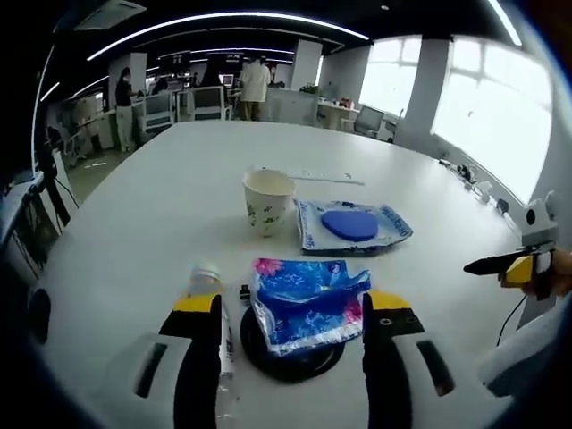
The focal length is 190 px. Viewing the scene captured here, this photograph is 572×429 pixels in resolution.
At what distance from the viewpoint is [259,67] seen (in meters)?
1.947

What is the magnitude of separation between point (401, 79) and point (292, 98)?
256.1 centimetres

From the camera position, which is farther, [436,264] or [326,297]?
[436,264]

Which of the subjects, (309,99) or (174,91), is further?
(174,91)

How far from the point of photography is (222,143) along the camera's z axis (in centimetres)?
57.4

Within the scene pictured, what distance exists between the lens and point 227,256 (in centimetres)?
24.0

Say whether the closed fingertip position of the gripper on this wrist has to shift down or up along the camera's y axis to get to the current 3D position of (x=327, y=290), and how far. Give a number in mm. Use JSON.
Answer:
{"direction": "down", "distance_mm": 27}

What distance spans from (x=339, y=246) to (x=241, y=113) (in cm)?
273.7

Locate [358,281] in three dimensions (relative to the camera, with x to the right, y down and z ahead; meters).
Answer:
(0.073, 0.075, 0.188)

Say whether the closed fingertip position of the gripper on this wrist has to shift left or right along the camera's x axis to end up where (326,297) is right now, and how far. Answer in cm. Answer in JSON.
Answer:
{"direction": "right", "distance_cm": 3.6}

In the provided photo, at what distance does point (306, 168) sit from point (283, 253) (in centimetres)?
29.5

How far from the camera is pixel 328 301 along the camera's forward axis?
0.569 ft

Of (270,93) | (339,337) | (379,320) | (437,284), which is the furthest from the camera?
(270,93)

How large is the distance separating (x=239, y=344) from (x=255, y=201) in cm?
17.1

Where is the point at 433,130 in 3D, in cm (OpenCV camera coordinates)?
(200.5, -117.2, 192.4)

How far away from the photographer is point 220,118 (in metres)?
2.125

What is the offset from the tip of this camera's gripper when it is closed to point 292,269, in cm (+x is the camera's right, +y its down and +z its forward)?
(0.3, 1.4, 8.3)

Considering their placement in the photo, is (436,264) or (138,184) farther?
(138,184)

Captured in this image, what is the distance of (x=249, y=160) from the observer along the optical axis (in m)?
0.487

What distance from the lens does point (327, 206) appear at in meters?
0.348

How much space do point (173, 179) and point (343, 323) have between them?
428mm

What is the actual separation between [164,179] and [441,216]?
0.741 meters

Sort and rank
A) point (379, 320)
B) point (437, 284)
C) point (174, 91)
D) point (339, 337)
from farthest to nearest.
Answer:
1. point (174, 91)
2. point (437, 284)
3. point (339, 337)
4. point (379, 320)

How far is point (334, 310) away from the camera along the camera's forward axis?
178 mm

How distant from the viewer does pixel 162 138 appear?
584mm

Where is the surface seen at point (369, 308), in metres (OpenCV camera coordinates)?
(0.041, 0.050, 0.084)

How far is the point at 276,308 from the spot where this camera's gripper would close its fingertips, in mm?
45
